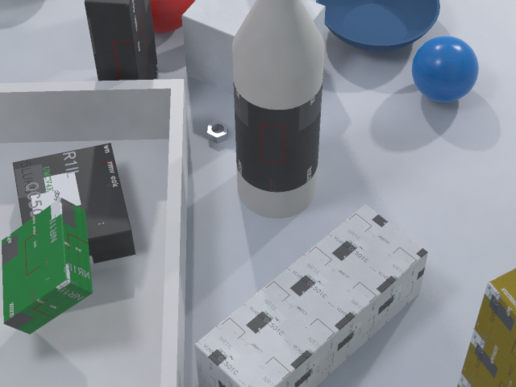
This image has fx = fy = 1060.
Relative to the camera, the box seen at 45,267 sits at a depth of 84.8 cm.
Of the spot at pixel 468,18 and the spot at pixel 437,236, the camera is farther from the spot at pixel 468,18.
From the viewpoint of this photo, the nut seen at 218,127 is 106.1 cm away.
